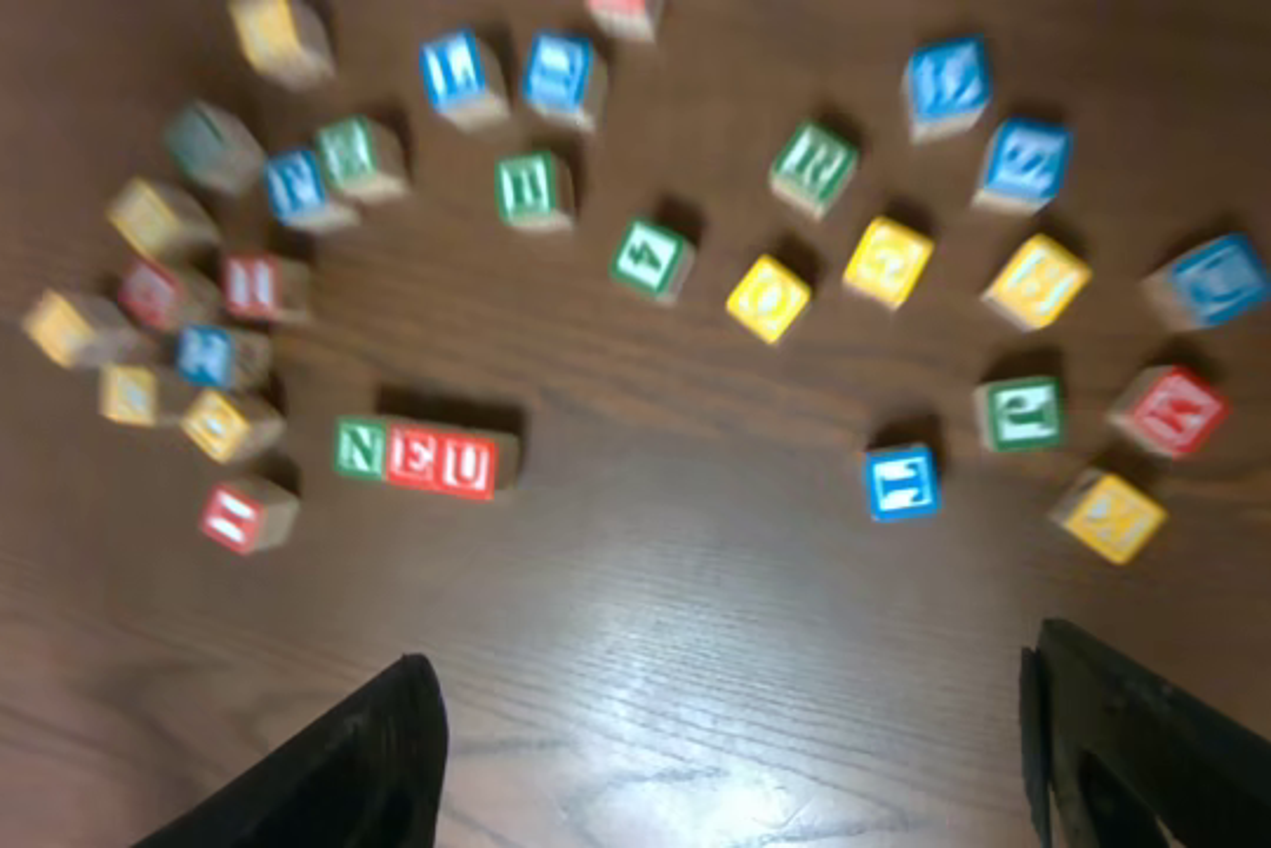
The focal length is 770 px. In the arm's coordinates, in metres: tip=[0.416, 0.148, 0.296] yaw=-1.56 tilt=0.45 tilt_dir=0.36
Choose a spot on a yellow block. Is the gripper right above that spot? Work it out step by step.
Yellow block: at (770, 297)
Going straight down, the gripper lands at: (814, 487)
Error right in the picture: about -0.019 m
Error up in the picture: about 0.091 m
Picture right, in the arm's axes = (cos(yaw), sin(yaw)) = (cos(-1.56), sin(-1.56)) = (0.011, -1.000)
Picture up, in the arm's axes = (-sin(yaw), cos(yaw)) = (1.000, 0.011)
Move = error right * picture right + error up * picture up = -0.019 * (0.011, -1.000) + 0.091 * (1.000, 0.011) = (0.091, 0.020) m
Target = tip + move = (0.416, 0.148) + (0.091, 0.020) = (0.507, 0.168) m
Length of the move = sqrt(0.091^2 + 0.020^2) = 0.093 m
Lined up (within 0.02 m)? 0.093 >= 0.02, so no
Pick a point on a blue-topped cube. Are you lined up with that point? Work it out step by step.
Blue-topped cube: at (900, 481)
Going straight down, the gripper lands at: (814, 487)
Error right in the picture: about 0.041 m
Error up in the picture: about 0.006 m
Picture right, in the arm's axes = (cos(yaw), sin(yaw)) = (cos(-1.56), sin(-1.56)) = (0.011, -1.000)
Picture up, in the arm's axes = (-sin(yaw), cos(yaw)) = (1.000, 0.011)
Move = error right * picture right + error up * picture up = 0.041 * (0.011, -1.000) + 0.006 * (1.000, 0.011) = (0.006, -0.041) m
Target = tip + move = (0.416, 0.148) + (0.006, -0.041) = (0.422, 0.107) m
Length of the move = sqrt(0.006^2 + (-0.041)^2) = 0.041 m
Lined up (within 0.02 m)? 0.041 >= 0.02, so no
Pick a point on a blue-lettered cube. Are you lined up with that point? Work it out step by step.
Blue-lettered cube: at (1215, 283)
Going straight down, the gripper lands at: (814, 487)
Error right in the picture: about 0.172 m
Error up in the picture: about 0.092 m
Picture right, in the arm's axes = (cos(yaw), sin(yaw)) = (cos(-1.56), sin(-1.56)) = (0.011, -1.000)
Picture up, in the arm's axes = (-sin(yaw), cos(yaw)) = (1.000, 0.011)
Move = error right * picture right + error up * picture up = 0.172 * (0.011, -1.000) + 0.092 * (1.000, 0.011) = (0.094, -0.171) m
Target = tip + move = (0.416, 0.148) + (0.094, -0.171) = (0.510, -0.023) m
Length of the move = sqrt(0.094^2 + (-0.171)^2) = 0.195 m
Lined up (within 0.02 m)? 0.195 >= 0.02, so no
